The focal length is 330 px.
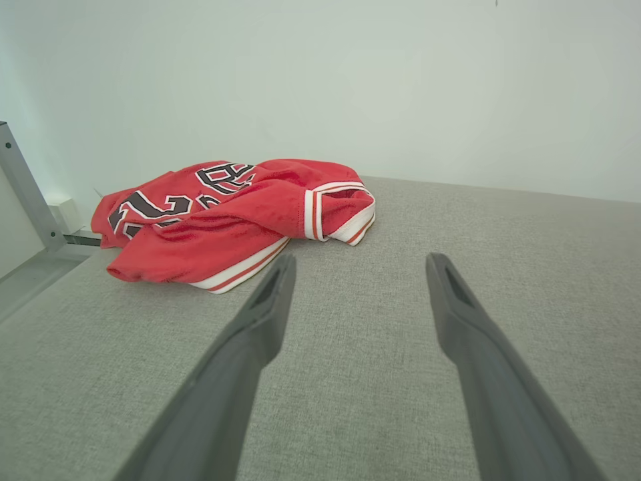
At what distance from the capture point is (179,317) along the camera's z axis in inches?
10.07

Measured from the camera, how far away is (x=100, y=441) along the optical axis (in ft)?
0.610

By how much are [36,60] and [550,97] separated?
104.0 cm

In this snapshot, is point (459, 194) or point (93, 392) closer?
point (93, 392)

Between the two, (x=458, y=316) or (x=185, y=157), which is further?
(x=185, y=157)

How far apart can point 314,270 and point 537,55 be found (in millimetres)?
540

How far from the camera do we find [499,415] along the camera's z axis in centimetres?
5.6

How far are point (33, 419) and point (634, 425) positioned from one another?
36.0 centimetres

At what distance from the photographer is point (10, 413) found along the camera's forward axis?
205 millimetres

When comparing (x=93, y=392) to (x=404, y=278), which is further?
(x=404, y=278)

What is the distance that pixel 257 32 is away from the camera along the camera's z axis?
60.4 cm

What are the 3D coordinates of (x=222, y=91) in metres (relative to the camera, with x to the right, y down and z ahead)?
(-0.190, -0.293, 0.669)

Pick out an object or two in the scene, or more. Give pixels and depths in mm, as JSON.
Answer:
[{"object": "metal frame post", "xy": [19, 180], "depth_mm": 775}]

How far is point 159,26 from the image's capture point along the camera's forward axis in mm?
644

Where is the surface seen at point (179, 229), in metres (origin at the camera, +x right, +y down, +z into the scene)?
(-0.116, -0.009, 0.282)

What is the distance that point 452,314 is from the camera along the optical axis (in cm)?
7.9

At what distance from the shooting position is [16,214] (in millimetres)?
776

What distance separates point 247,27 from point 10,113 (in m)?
0.588
